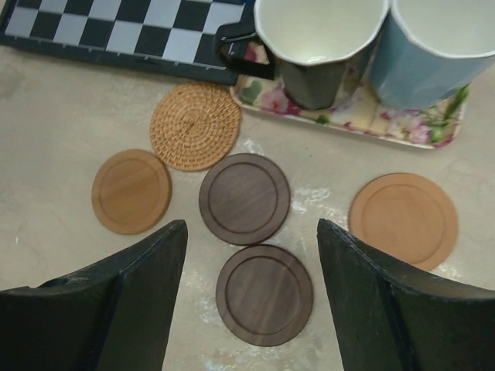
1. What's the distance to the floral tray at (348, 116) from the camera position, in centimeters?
29.1 cm.
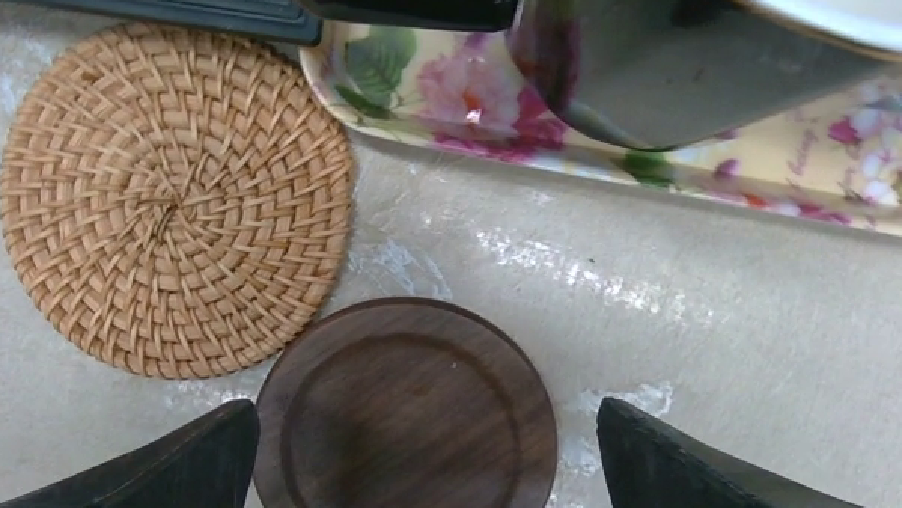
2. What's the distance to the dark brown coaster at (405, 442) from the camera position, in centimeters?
17.3 cm.
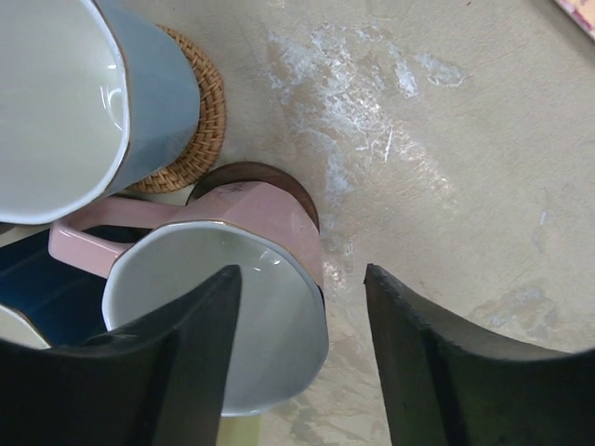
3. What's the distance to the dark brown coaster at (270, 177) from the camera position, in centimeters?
22.9 cm.
